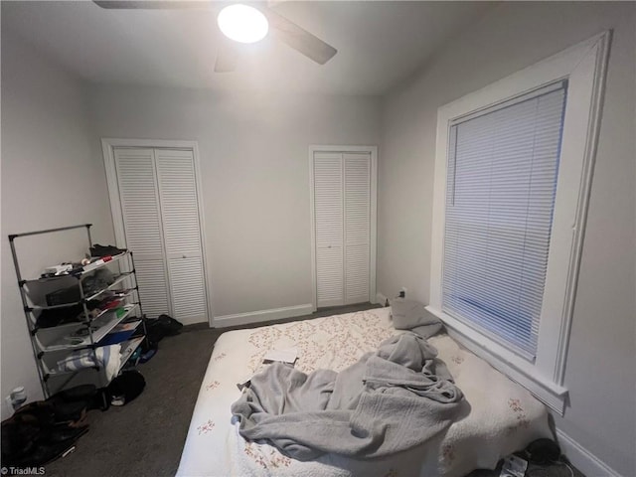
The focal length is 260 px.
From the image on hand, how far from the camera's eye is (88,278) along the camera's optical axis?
6.82 feet

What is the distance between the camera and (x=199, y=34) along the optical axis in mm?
1744

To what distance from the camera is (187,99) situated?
2.65 meters

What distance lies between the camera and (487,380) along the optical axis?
1509 mm

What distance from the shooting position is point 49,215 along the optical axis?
192cm

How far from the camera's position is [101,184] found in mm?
2594

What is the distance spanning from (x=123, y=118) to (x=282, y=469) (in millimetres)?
3190

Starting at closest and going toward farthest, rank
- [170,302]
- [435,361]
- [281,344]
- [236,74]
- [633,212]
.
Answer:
[633,212] < [435,361] < [281,344] < [236,74] < [170,302]

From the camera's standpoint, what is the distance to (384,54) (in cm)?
209

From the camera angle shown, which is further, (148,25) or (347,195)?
(347,195)

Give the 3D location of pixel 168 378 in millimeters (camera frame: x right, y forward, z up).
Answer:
(-1288, 2209, -1202)

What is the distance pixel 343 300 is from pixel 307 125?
224 cm

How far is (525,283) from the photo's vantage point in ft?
5.07

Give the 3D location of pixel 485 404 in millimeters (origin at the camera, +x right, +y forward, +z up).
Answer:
(866, 1326, -860)

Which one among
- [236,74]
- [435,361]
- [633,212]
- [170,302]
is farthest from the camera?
[170,302]

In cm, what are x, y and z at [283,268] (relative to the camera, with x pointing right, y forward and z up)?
(-42, 318, -38)

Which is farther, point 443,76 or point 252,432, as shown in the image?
point 443,76

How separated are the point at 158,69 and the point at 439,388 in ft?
10.4

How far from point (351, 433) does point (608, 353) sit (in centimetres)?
125

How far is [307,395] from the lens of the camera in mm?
1391

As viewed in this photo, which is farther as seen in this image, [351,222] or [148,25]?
[351,222]

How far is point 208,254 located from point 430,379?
2497 mm

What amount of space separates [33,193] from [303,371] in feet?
7.28
